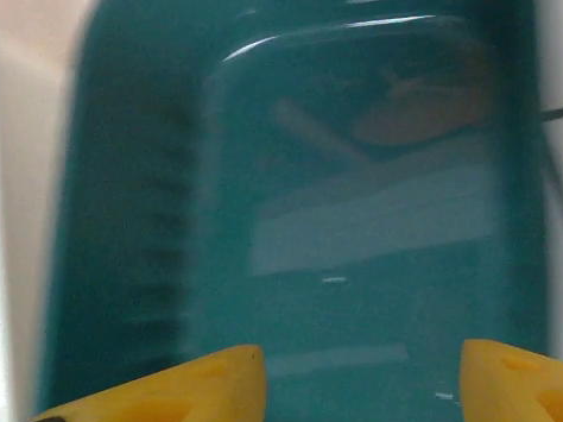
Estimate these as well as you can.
find the forward offset of the teal tray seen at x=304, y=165 from the fingertips along the gripper's axis
12.0cm.
Figure out whether the teal tray lies left or right of the hand.
Left.
